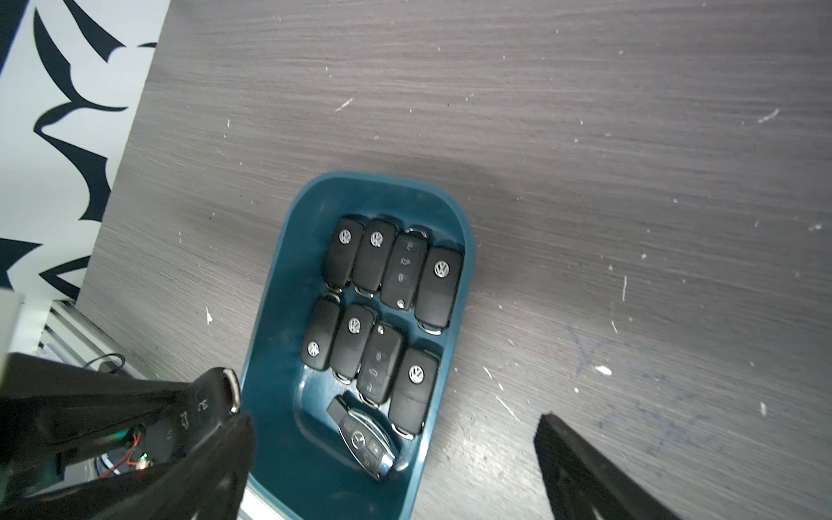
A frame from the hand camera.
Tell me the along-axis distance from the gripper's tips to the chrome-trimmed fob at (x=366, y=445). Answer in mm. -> 97
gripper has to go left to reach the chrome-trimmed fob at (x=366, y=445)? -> Yes
